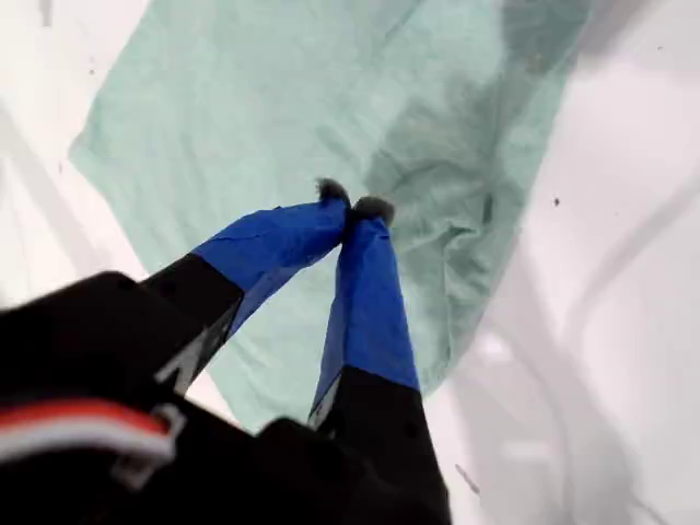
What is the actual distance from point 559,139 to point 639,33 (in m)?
0.054

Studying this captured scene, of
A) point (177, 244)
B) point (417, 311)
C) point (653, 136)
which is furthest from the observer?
point (177, 244)

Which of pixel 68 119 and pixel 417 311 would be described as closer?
pixel 417 311

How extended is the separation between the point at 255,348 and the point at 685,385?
0.813ft

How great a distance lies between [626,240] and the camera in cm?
25.3

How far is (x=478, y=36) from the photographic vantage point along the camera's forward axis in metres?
0.265

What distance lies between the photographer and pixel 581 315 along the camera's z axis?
268mm

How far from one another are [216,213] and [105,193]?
116mm

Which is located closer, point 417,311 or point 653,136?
point 653,136

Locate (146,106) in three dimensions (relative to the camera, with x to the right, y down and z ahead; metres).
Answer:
(-0.143, -0.111, 0.384)

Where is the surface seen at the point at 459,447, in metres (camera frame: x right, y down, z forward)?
(0.065, 0.106, 0.308)

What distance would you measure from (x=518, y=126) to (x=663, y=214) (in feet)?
0.251

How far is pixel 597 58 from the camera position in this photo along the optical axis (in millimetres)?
246

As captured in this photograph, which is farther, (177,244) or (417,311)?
(177,244)

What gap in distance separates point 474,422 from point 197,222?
225 mm

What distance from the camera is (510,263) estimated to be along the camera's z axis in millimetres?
281

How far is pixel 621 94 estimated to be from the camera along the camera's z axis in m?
0.244

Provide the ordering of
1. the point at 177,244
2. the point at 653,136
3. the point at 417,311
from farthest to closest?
the point at 177,244
the point at 417,311
the point at 653,136

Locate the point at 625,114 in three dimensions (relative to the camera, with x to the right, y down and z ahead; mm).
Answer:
(126, -67, 245)

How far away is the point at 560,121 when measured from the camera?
0.258 m

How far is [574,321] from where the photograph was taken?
0.270m

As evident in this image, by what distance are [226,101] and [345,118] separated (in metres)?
0.088

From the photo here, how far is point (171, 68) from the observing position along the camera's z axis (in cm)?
36.6
